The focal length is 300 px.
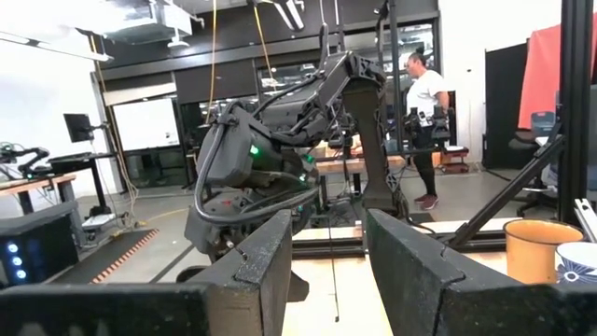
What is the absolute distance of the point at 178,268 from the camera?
2.689 metres

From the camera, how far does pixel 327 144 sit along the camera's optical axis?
96.04 inches

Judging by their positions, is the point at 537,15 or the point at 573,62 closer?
the point at 573,62

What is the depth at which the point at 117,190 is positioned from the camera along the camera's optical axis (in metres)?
5.123

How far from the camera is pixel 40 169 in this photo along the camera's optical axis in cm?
324.2

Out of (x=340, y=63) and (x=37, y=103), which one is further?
(x=37, y=103)

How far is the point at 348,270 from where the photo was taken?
2.164ft

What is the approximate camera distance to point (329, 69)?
1.589ft

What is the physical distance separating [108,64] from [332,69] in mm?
5777

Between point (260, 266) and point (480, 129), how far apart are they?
5310 millimetres

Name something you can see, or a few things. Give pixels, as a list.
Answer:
- person (424,103)

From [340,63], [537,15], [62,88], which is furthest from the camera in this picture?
[62,88]

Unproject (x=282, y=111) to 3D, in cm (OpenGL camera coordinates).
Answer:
(-2.5, 7.7, -39.3)

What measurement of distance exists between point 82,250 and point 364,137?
3865 mm

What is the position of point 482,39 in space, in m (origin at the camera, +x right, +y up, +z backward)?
(2.638, 1.902, -4.334)

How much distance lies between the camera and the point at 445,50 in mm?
4593

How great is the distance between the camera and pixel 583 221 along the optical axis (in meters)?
0.599

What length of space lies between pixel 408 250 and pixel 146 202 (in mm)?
5686
